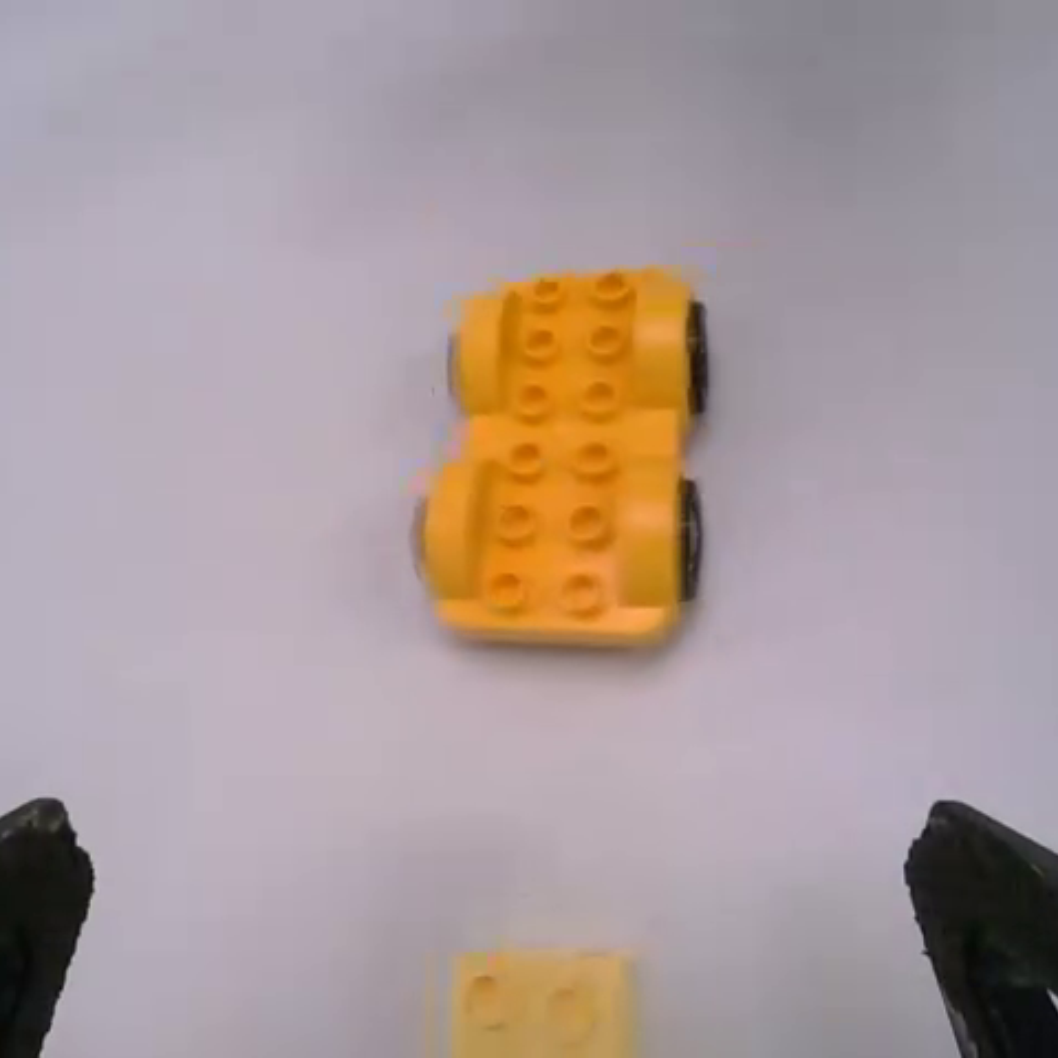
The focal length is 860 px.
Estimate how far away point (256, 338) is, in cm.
26.9
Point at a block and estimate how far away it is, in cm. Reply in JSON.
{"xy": [541, 1008], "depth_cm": 15.2}
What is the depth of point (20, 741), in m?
0.230
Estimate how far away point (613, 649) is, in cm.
19.7
